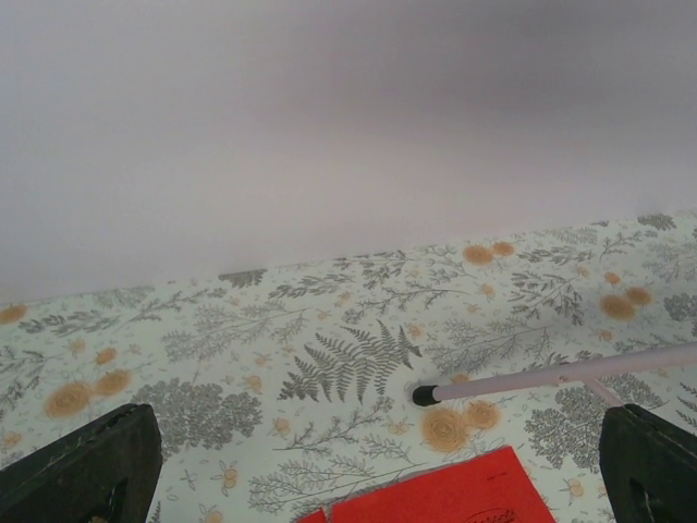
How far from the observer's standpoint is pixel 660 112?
0.574 metres

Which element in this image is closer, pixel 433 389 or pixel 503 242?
pixel 433 389

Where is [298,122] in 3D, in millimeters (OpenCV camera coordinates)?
(-51, -144, 491)

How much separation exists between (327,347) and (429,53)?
1.060 feet

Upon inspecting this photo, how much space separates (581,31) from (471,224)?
259 millimetres

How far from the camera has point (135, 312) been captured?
556 millimetres

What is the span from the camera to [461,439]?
0.432 meters

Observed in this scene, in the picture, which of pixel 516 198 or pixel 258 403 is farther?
pixel 516 198

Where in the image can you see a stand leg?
[606,365]

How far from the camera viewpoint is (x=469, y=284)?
586 millimetres

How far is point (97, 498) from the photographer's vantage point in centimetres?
7.9

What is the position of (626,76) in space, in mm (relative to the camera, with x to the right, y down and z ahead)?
(326, -216, 531)

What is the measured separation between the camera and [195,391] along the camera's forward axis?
47.6cm

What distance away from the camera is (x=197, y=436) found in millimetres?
439

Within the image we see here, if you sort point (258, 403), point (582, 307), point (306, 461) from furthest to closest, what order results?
1. point (582, 307)
2. point (258, 403)
3. point (306, 461)

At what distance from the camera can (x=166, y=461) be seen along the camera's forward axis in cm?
42.1

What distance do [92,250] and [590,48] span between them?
1.960 ft

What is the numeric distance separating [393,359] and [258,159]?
0.843 ft
